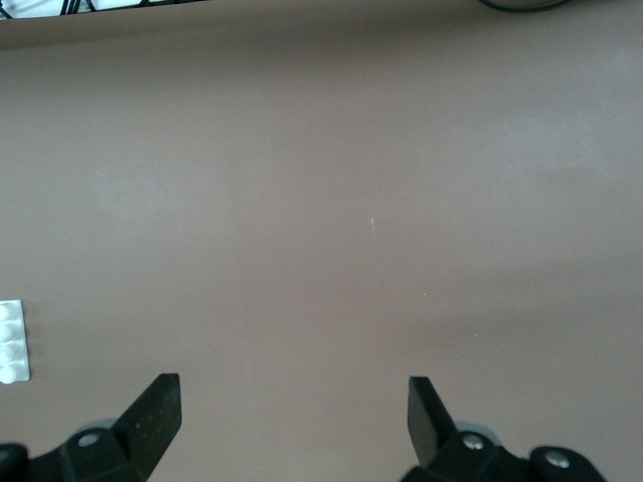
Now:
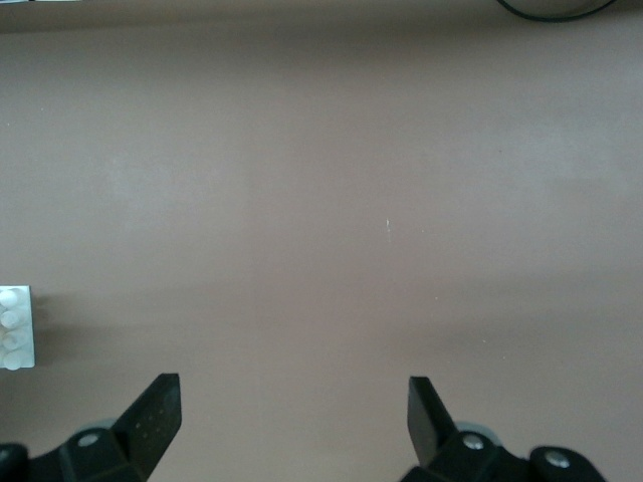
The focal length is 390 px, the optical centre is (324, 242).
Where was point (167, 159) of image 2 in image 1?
[150, 168]
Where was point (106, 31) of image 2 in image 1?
[85, 44]
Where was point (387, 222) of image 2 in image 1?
[371, 220]
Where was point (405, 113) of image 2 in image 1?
[384, 111]
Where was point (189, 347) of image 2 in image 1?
[181, 354]
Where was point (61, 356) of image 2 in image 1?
[56, 368]
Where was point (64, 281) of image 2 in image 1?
[55, 294]
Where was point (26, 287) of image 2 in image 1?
[18, 301]
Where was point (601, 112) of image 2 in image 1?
[581, 101]
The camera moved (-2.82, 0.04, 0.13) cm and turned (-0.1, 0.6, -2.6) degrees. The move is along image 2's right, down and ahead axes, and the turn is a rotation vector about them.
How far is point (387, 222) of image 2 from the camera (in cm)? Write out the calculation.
Same point in image 1: (371, 220)
Lens distortion: small
Corrected for the turn = (371, 220) rotated by (0.1, -0.6, 2.6) degrees = (368, 221)
Disparity in x = 368 - 387 = -19 px
Pixels from centre = 368 - 324 = 44 px
Depth = (focal length · move right - pixels from centre · move ahead) / disparity = (390 · (-2.82) - 44 · 0.13) / (-19) = (-1099.8 - 5.72) / (-19) = -1105.52 / (-19) = 58.2 cm
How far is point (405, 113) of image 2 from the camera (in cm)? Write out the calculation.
Same point in image 1: (384, 111)
Lens distortion: small
Corrected for the turn = (384, 111) rotated by (0.1, -0.6, 2.6) degrees = (386, 113)
Disparity in x = 386 - 405 = -19 px
Pixels from centre = 386 - 324 = 62 px
Depth = (focal length · move right - pixels from centre · move ahead) / disparity = (390 · (-2.82) - 62 · 0.13) / (-19) = (-1099.8 - 8.06) / (-19) = -1107.86 / (-19) = 58.3 cm
